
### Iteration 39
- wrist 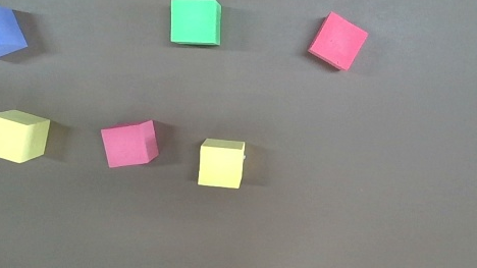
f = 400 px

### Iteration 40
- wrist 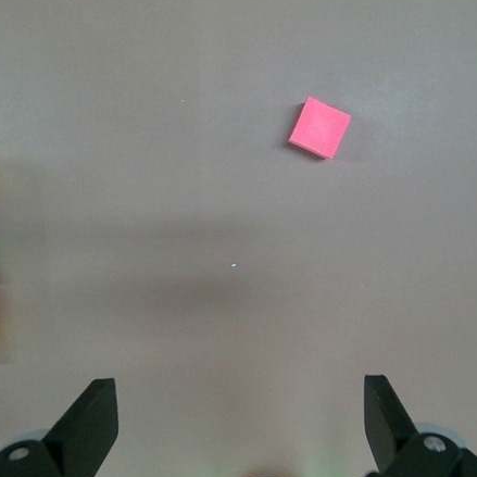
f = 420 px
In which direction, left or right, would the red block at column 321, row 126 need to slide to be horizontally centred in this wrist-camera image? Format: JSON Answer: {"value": "left"}
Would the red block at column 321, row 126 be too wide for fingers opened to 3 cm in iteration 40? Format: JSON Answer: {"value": true}
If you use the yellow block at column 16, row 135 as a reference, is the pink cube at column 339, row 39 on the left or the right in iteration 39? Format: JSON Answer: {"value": "right"}
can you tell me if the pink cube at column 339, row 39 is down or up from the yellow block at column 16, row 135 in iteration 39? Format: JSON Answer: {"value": "up"}
